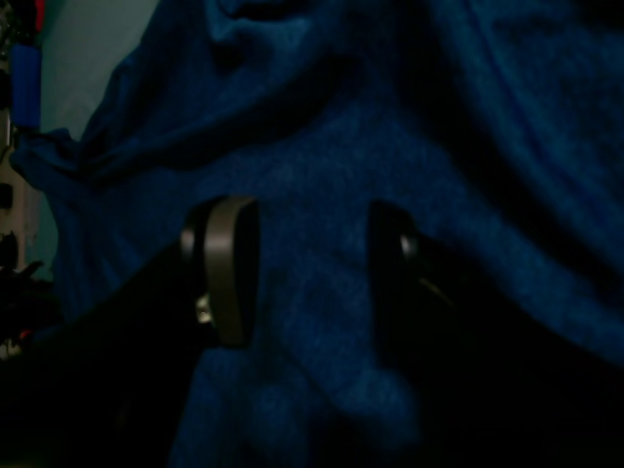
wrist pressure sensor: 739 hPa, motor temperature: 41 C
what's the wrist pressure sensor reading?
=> the wrist pressure sensor reads 739 hPa.
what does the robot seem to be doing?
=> it seems to be handling a piece of cloth, maybe to pick it up or fold it.
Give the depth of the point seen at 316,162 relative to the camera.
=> I'd say 13.6 cm.
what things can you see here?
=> dark blue fabric, two black gripper fingers, a pale surface, some clutter at the left edge
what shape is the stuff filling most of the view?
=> it's a loose, irregular spread with soft folds and wrinkles.
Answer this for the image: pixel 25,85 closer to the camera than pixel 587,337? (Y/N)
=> N.
